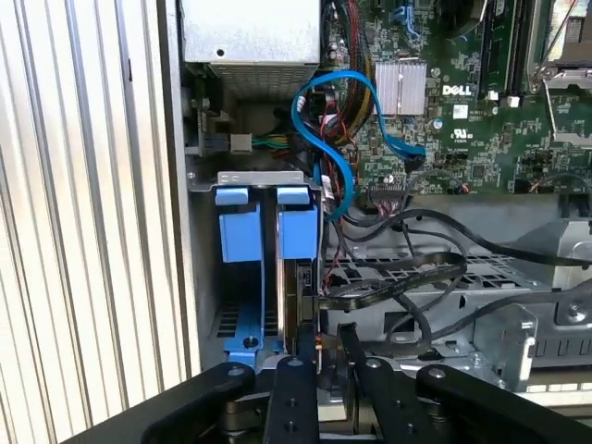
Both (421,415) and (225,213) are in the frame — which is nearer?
(421,415)

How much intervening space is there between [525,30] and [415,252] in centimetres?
21.4

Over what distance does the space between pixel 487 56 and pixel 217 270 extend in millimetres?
288

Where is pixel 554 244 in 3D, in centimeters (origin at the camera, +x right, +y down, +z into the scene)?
(19.9, 1.4, 27.8)

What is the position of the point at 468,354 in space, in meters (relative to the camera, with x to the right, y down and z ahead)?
(0.129, 0.095, 0.271)

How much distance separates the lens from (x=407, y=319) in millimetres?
271

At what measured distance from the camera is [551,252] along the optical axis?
279 millimetres

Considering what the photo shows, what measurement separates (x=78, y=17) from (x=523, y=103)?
392mm

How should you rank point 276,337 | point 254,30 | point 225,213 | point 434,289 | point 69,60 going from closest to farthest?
1. point 254,30
2. point 225,213
3. point 276,337
4. point 434,289
5. point 69,60

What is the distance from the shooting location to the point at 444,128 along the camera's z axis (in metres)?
0.326

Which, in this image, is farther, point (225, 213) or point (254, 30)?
point (225, 213)

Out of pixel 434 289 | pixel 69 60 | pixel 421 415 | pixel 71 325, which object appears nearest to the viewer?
pixel 421 415

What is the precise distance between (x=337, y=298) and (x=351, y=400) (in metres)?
0.102

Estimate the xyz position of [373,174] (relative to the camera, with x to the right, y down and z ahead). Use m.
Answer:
(0.070, -0.047, 0.330)

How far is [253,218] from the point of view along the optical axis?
0.635 feet

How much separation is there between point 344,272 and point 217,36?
20.6 cm

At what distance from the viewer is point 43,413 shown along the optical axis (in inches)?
14.60

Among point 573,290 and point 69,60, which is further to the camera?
point 69,60

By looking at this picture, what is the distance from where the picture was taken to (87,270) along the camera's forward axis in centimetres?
34.7

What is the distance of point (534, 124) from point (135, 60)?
362 mm

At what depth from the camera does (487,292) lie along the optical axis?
0.902 feet

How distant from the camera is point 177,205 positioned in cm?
18.0

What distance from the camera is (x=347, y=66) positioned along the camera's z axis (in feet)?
0.986
